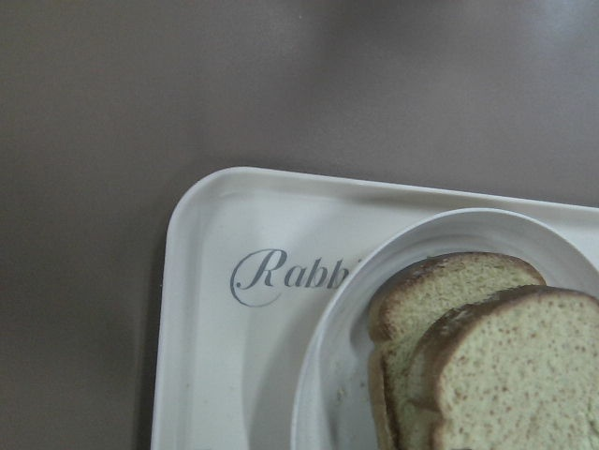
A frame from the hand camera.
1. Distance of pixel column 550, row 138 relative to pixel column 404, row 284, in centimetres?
20.8 centimetres.
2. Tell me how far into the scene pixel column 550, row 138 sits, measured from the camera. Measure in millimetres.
329 millimetres.
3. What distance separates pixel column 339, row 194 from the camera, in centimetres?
25.8 centimetres.
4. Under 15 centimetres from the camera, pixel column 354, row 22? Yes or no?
No.
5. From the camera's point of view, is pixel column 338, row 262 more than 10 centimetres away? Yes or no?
Yes.
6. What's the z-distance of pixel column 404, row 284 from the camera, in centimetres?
20.8 centimetres.
